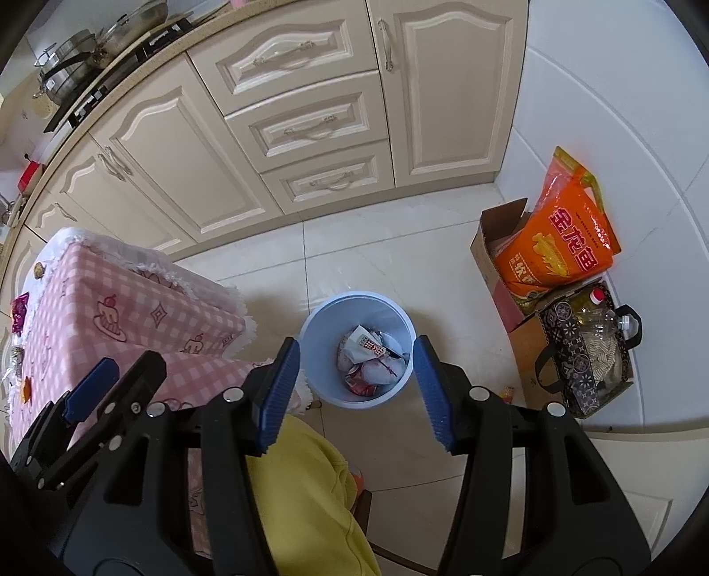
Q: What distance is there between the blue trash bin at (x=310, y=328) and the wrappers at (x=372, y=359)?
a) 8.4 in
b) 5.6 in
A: a
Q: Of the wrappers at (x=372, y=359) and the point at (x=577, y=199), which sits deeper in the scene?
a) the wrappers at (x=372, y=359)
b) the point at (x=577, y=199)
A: a
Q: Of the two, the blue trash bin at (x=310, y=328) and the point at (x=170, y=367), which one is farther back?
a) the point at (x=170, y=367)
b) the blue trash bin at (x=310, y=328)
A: b
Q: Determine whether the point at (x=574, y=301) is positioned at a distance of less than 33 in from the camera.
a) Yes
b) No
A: a
